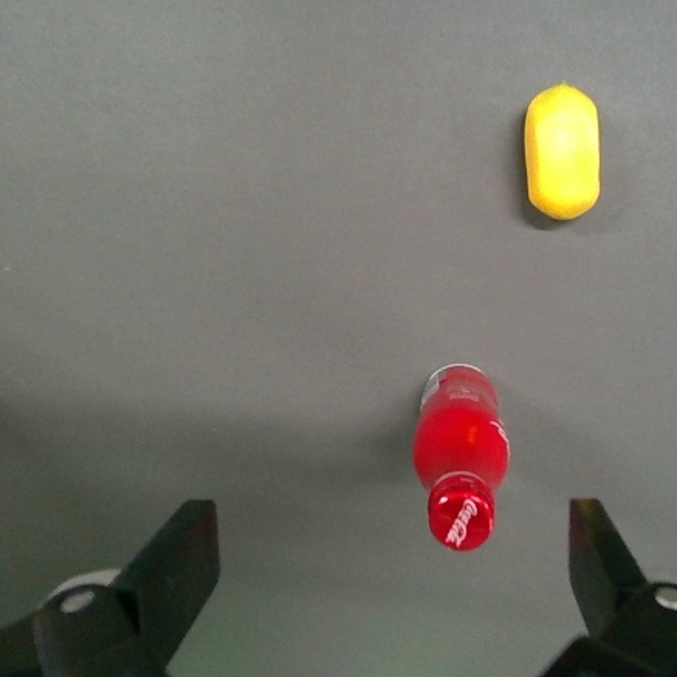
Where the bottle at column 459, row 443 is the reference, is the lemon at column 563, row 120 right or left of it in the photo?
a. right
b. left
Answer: a. right
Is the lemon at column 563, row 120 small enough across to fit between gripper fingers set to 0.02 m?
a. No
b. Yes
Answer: a. No
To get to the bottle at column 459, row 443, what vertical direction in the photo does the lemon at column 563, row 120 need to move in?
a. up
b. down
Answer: b. down
